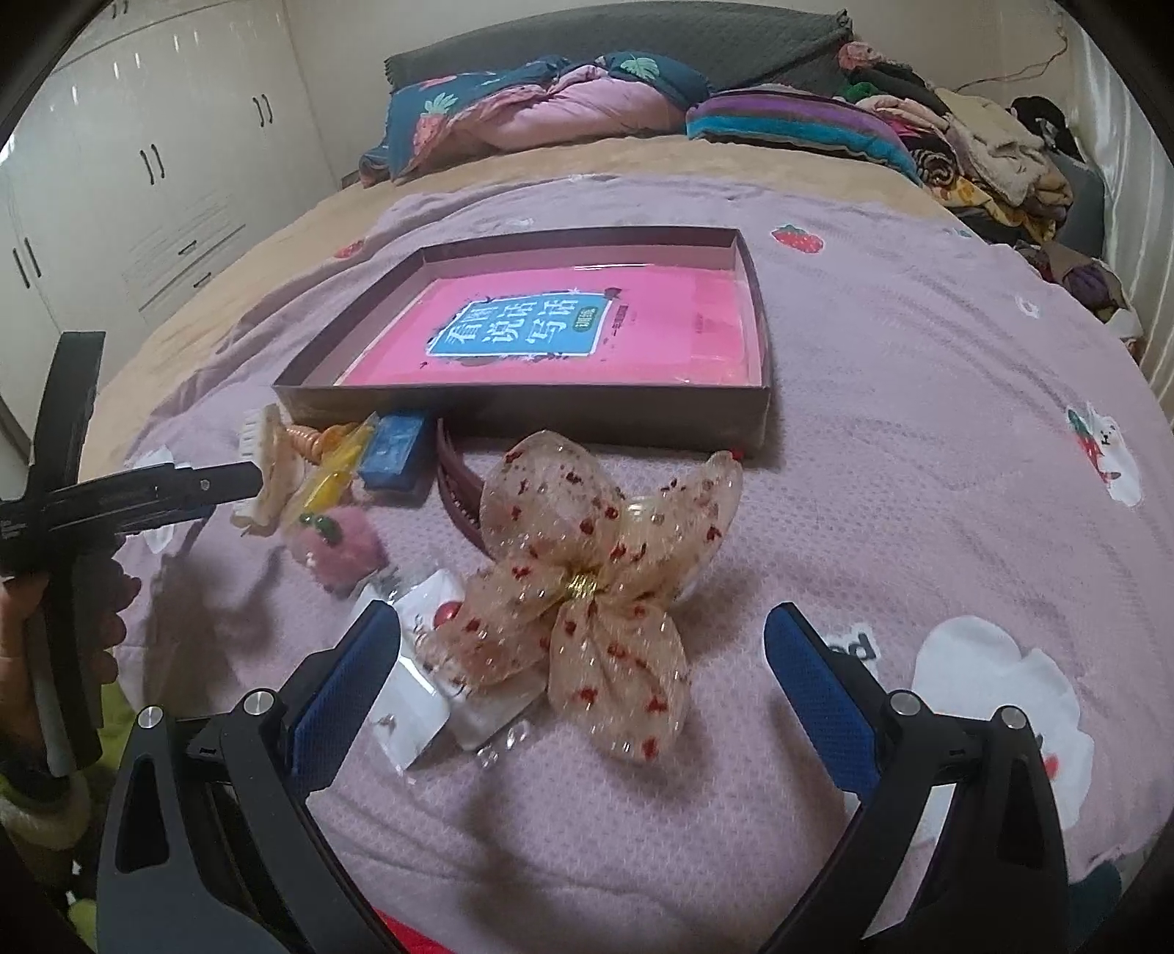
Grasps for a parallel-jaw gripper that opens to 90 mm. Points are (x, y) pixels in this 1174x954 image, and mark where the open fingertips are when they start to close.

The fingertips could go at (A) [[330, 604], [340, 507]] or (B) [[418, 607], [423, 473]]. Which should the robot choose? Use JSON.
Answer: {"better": "A", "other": "misses"}

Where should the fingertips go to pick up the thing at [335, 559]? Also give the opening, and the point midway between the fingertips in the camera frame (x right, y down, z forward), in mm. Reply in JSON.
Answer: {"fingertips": [[285, 536], [399, 559]], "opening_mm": 80, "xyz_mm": [-119, 31, 192]}

